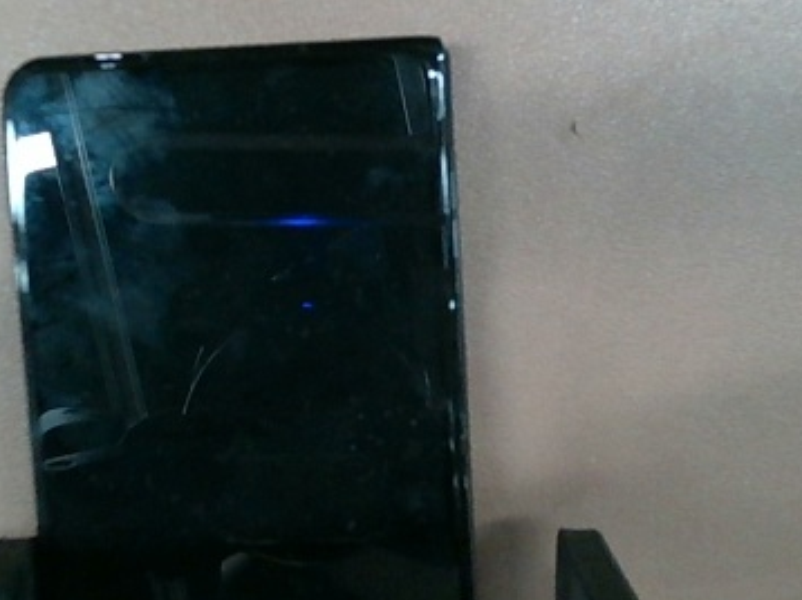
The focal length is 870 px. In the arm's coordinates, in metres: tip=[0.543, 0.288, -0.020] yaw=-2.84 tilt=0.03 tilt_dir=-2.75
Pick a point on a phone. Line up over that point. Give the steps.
Phone: pixel (240, 292)
Where the gripper would land: (304, 550)
Offset right in the image ≈ -0.008 m
Offset up in the image ≈ 0.053 m
Image right, in the arm's axes = (cos(yaw), sin(yaw)) = (cos(-2.84), sin(-2.84)) = (-0.955, -0.297)
Image up, in the arm's axes = (-sin(yaw), cos(yaw)) = (0.297, -0.955)
Move = offset right × image right + offset up × image up = -0.008 × (-0.955, -0.297) + 0.053 × (0.297, -0.955) = (0.023, -0.048) m
New position = tip + move = (0.543, 0.288) + (0.023, -0.048) = (0.566, 0.240) m
Length of the move = √(0.023² + (-0.048)²) = 0.053 m
Lined up to begin with (within 0.02 m)? 0.053 ≥ 0.02, so no
